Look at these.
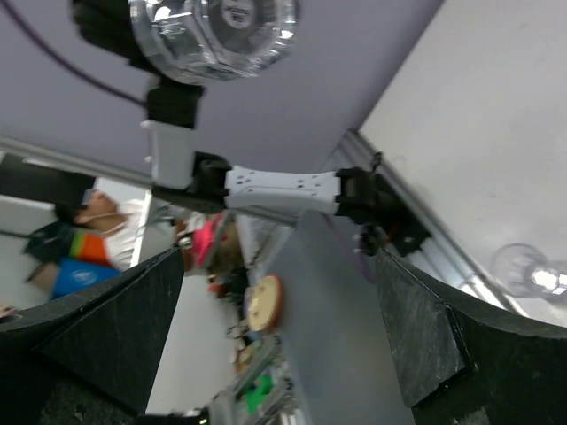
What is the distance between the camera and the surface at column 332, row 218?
~86.4 cm
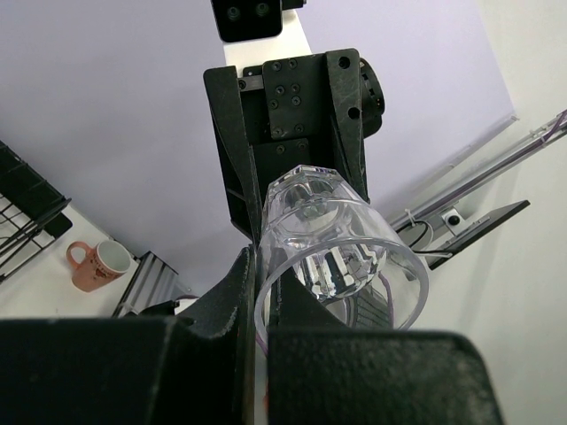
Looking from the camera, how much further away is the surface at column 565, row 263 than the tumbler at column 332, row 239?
~90.5 cm
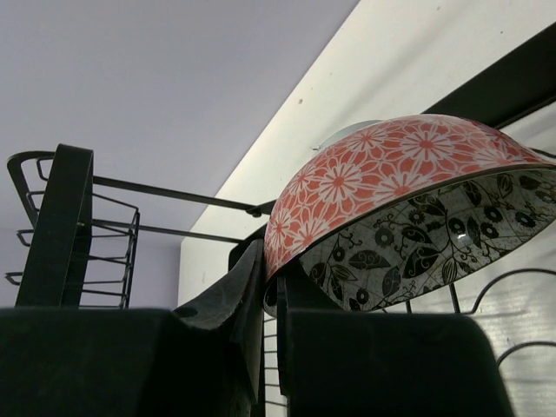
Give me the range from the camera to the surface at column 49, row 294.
~16.4 cm
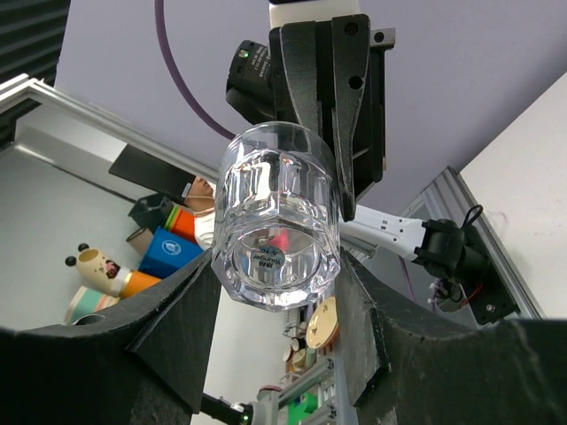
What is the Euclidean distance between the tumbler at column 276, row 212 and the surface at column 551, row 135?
~70.0 cm
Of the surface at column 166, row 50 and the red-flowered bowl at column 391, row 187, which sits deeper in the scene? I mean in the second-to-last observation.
the surface at column 166, row 50
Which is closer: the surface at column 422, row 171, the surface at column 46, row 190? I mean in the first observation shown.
the surface at column 422, row 171
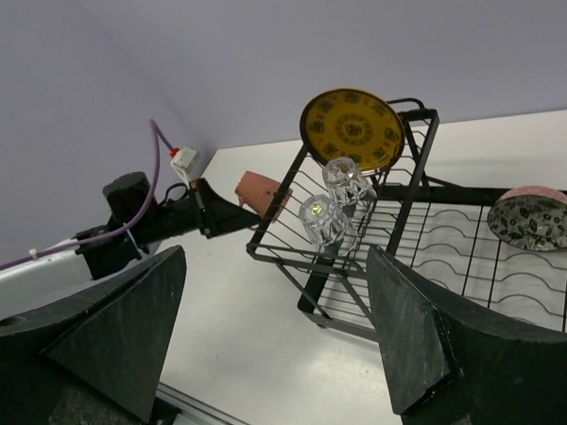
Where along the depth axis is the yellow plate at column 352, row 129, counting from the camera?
~52.9 cm
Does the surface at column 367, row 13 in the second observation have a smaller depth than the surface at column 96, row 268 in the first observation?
yes
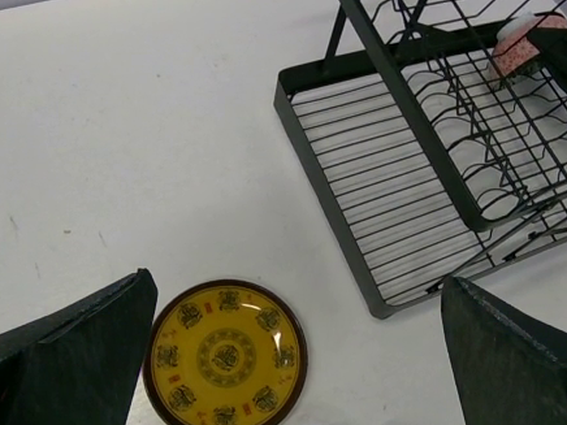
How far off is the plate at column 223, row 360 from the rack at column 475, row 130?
~40.7 cm
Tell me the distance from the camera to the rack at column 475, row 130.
~62.3 cm
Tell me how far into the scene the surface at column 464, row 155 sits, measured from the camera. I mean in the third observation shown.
~9.5 cm
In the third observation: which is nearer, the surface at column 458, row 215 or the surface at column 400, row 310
the surface at column 458, row 215
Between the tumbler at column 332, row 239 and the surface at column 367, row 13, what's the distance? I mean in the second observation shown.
~64.6 cm
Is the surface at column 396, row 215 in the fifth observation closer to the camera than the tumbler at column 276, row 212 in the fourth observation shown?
no
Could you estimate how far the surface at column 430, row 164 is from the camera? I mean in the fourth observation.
~83.7 cm
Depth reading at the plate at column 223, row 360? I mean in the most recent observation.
~48.7 cm
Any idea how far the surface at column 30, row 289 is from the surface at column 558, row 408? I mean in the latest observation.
~50.9 cm
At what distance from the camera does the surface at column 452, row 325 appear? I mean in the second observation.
~108.9 cm
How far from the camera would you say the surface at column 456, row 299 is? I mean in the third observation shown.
~20.8 cm
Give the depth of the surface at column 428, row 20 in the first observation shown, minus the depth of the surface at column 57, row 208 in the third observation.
59.4 cm
